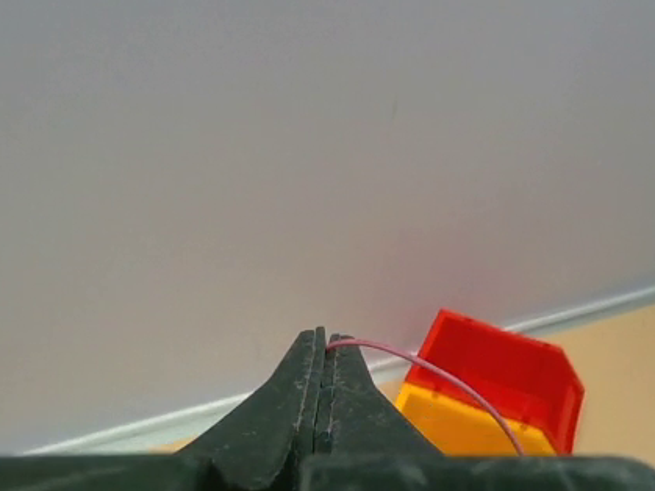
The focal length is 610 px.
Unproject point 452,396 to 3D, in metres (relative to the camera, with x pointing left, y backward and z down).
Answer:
(-0.127, -0.609, 0.153)

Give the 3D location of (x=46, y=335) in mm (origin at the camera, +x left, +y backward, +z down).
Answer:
(251, -551, 81)

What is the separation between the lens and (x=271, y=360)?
0.673 meters

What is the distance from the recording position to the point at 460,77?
0.539m

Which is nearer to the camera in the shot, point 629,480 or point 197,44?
point 629,480

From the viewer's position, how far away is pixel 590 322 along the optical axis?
2.607 ft

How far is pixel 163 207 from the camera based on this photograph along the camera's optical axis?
0.516m

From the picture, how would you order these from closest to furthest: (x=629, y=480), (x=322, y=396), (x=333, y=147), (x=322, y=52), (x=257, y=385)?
(x=629, y=480) < (x=322, y=396) < (x=322, y=52) < (x=333, y=147) < (x=257, y=385)

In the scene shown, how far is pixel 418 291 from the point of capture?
68.8cm

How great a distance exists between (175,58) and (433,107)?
22.7 cm

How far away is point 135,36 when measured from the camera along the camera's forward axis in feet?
1.410

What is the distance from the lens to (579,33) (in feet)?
1.821

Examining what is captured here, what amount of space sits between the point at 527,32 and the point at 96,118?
1.194ft

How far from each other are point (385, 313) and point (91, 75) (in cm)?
39.4

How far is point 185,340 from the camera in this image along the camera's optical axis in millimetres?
611

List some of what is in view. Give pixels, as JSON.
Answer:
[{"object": "pink wire", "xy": [449, 376]}]

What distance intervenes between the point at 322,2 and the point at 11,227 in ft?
0.961

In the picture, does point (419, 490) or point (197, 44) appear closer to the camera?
point (419, 490)
